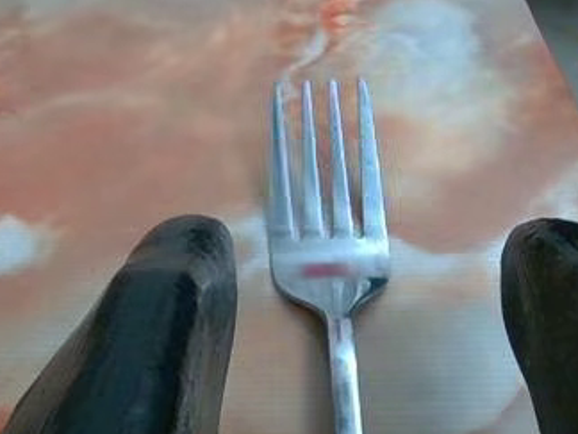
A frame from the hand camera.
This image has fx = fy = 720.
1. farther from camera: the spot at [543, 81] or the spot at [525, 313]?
spot at [543, 81]
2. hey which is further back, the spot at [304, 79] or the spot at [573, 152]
spot at [304, 79]
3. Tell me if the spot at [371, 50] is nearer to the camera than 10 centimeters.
no
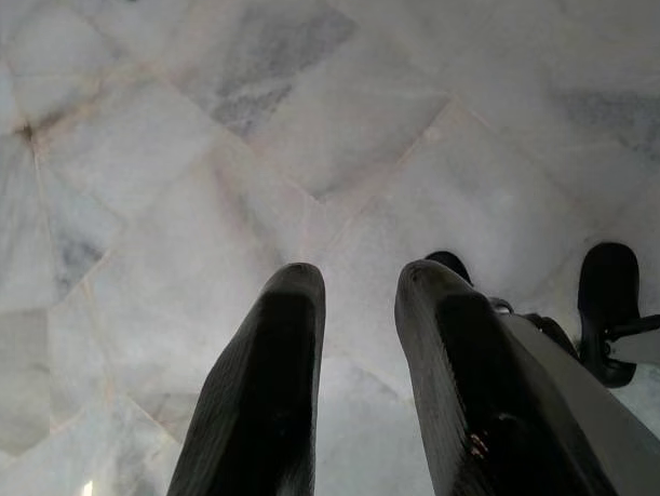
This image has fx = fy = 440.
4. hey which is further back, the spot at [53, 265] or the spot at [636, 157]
spot at [53, 265]
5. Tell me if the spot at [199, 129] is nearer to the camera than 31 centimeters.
no
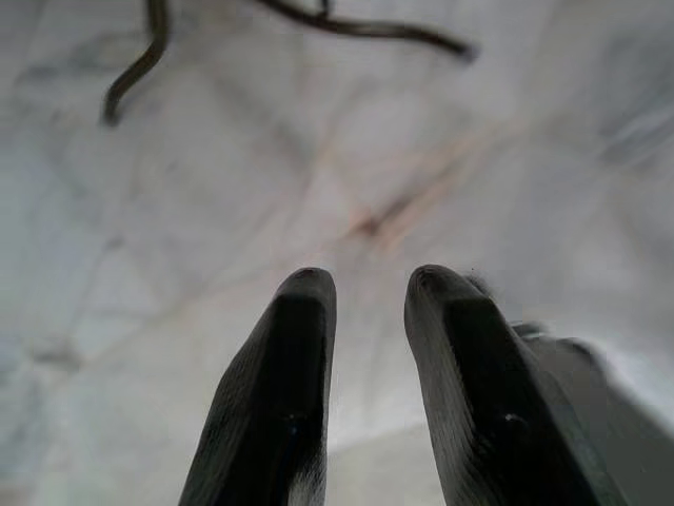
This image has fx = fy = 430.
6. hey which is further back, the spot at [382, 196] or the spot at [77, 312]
spot at [77, 312]
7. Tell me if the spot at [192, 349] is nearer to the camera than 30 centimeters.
no
